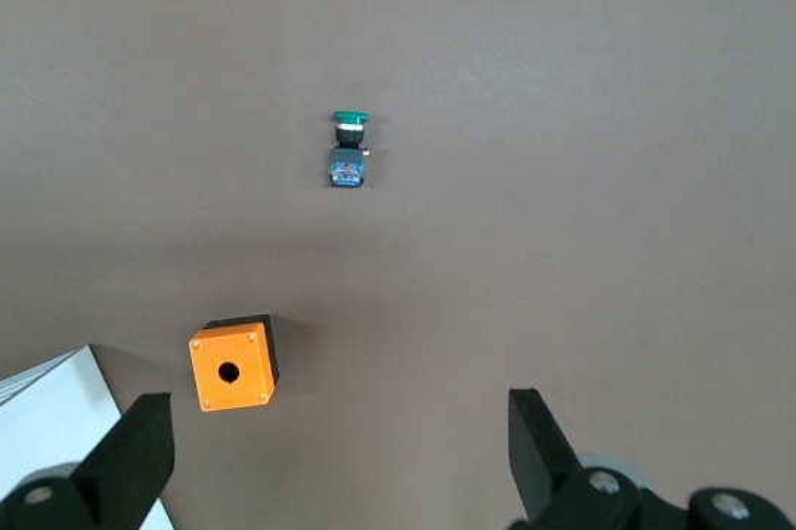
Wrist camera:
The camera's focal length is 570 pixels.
1. Determine whether the orange box at x=232, y=352 is wider than 50 millimeters.
yes
2. Depth of the orange box at x=232, y=352 from the viewer (mm)?
593
